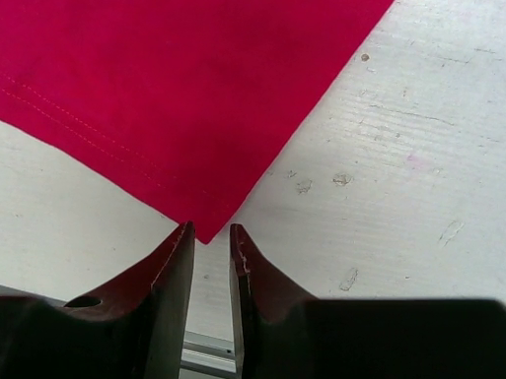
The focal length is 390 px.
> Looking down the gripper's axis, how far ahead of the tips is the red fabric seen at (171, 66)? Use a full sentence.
Looking down the gripper's axis, the fingertips are behind the red fabric seen at (171, 66) by 4.9 centimeters.
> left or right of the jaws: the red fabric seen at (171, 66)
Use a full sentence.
Relative to the end effector, the red fabric seen at (171, 66) falls on the left.
